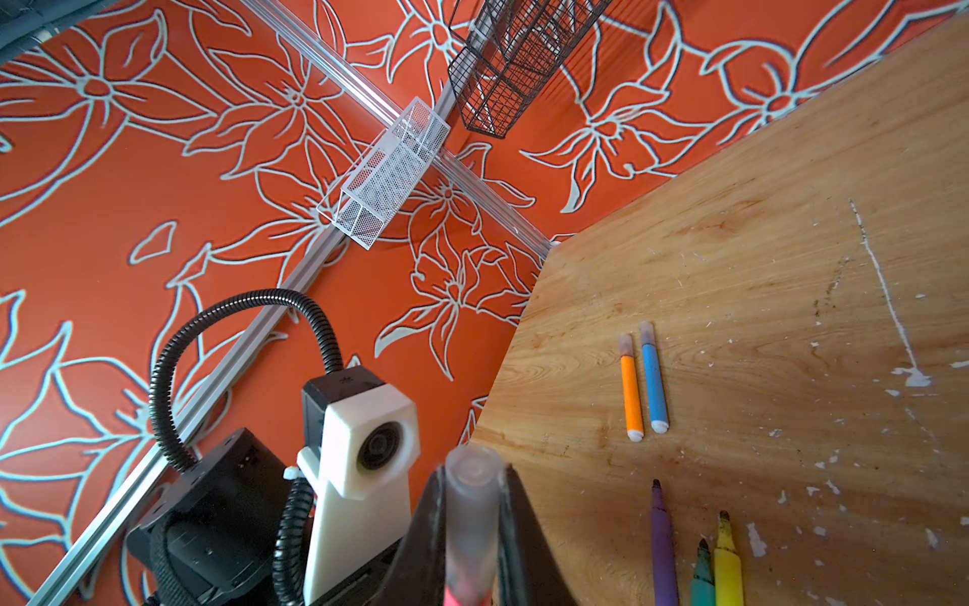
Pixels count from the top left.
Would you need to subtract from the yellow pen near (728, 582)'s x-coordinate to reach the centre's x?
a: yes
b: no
a
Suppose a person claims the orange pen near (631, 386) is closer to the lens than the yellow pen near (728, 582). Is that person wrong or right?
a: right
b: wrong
b
